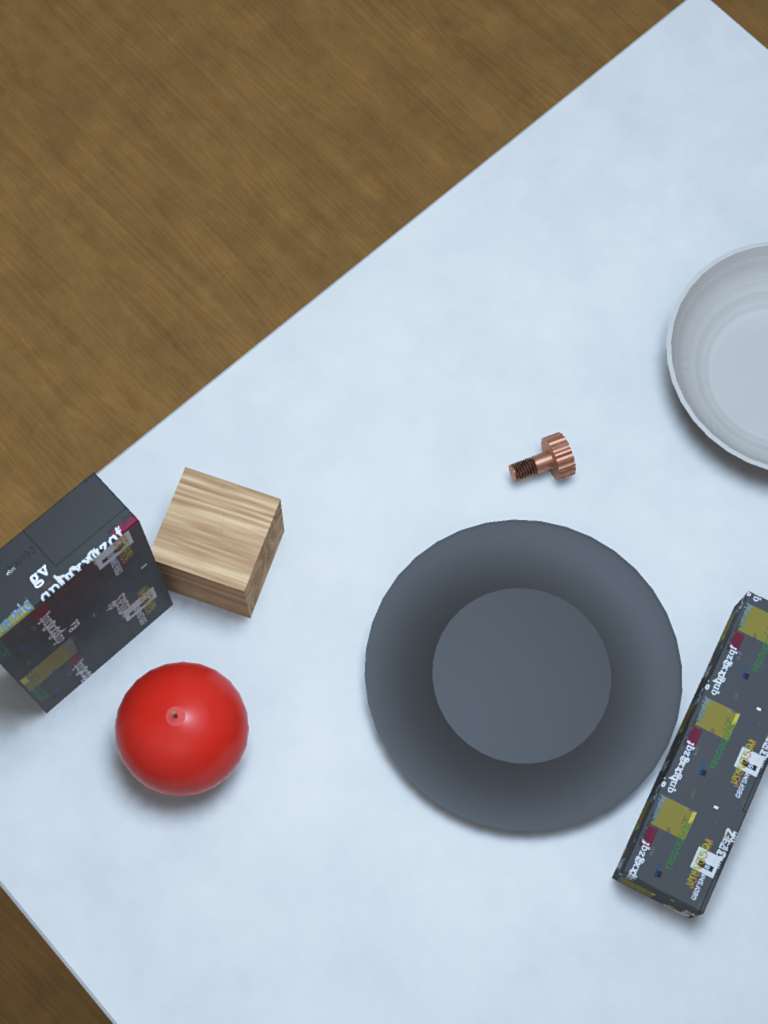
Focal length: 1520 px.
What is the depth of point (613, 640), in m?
0.925
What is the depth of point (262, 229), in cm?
190.4
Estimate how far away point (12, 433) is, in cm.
180.7
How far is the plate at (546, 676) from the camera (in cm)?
91.4
